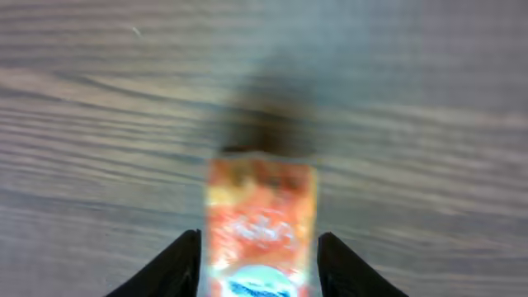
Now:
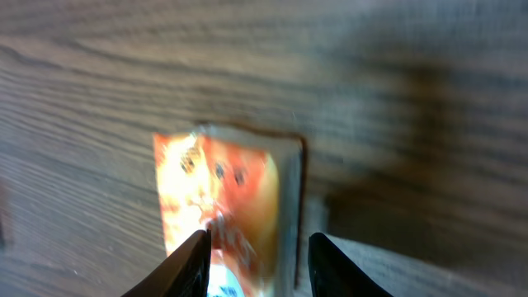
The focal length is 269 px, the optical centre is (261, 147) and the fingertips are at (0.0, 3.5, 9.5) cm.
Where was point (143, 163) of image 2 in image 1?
[162, 188]
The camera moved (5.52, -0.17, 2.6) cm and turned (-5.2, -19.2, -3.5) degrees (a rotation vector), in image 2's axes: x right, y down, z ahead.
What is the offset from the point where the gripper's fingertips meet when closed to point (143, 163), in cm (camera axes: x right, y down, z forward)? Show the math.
Match in image 1: (162, 188)
Lens distortion: small
With the camera's turn undone = (162, 188) rotated by (5.2, 19.2, 3.5) degrees = (255, 158)
Shift in x = 255 - 143 = 112 px
Pixels from centre = 255 - 261 = -6 px
Depth = (focal length * move right - pixels from centre * move ahead) / shift = (269 * 5.52 - (-6) * 2.6) / 112 = (1484.88 - (-15.6)) / 112 = 1500.48 / 112 = 13.4 cm
Right of the camera = (x - centre x) * depth / focal length = (143 - 261) * 13.4 / 269 = -5.9 cm
Down from the camera = (y - centre y) * depth / focal length = (163 - 147) * 13.4 / 269 = 0.8 cm
From the fingertips = (right, down, depth) - fingertips = (-5.9, 0.8, 13.4) - (0.0, 3.5, 9.5) = (-5.9, -2.7, 3.9) cm
Between the fingers? no
